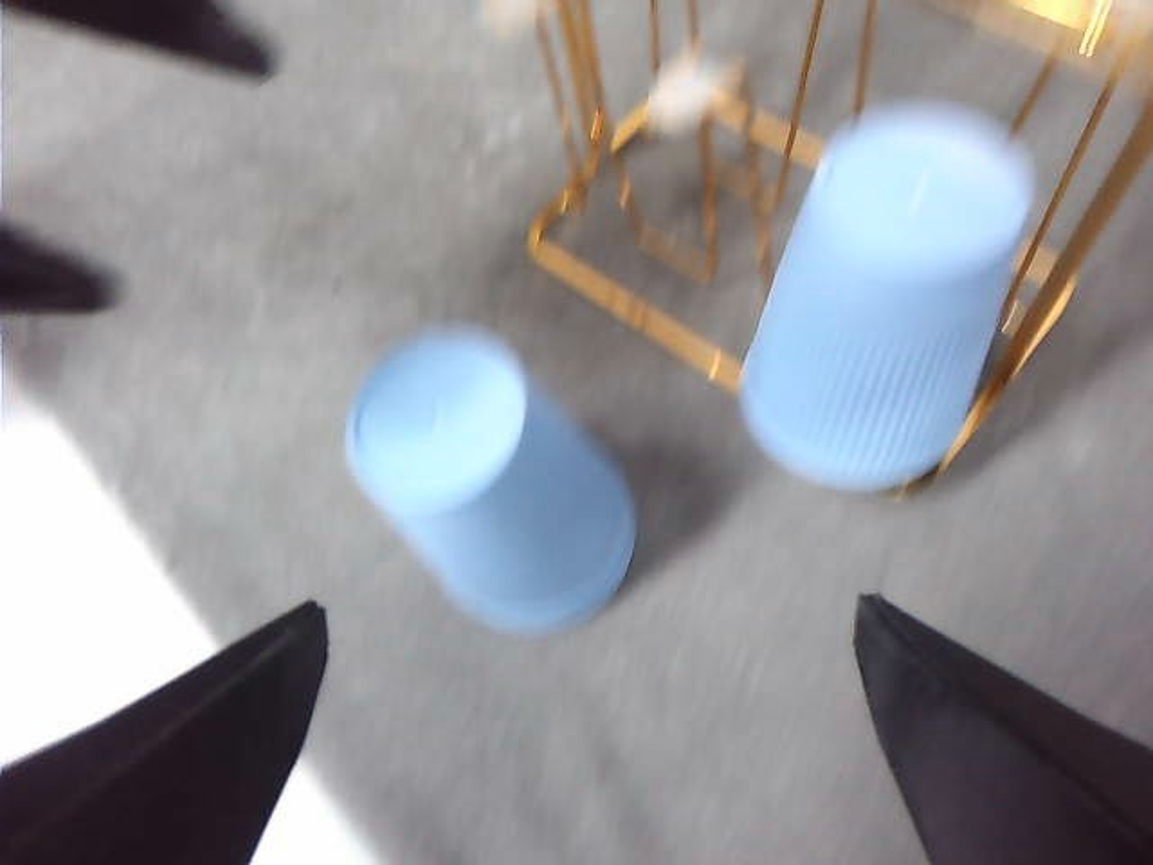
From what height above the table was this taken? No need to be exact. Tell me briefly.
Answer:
The lens's height over the table is 33 cm.
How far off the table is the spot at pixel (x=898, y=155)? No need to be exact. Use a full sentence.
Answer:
Relative to the table, the height of the spot at pixel (x=898, y=155) is 15 cm.
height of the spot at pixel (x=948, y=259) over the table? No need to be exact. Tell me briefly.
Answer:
The spot at pixel (x=948, y=259) is 14 cm above the table.
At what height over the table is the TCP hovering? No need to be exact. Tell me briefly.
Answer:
The fingertips are 21 cm off the table.
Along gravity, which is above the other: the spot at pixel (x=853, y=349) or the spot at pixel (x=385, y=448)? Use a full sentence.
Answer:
Of the spot at pixel (x=853, y=349) and the spot at pixel (x=385, y=448), the spot at pixel (x=385, y=448) is higher.
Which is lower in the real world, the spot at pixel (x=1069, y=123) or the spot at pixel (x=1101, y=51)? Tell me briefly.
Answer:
The one that's lower is the spot at pixel (x=1069, y=123).
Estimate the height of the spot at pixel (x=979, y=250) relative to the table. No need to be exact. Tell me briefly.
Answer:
The spot at pixel (x=979, y=250) is 14 cm above the table.
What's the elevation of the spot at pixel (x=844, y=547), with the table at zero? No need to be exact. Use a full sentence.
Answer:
Measured up from the table, the spot at pixel (x=844, y=547) is at 0 cm.
